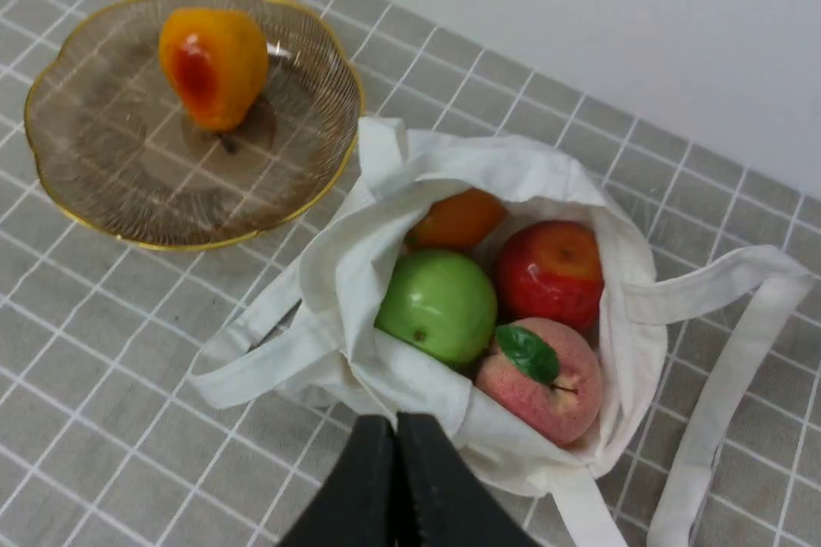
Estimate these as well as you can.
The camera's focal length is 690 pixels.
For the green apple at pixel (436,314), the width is 6.7 cm.
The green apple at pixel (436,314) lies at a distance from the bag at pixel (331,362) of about 6.7 cm.
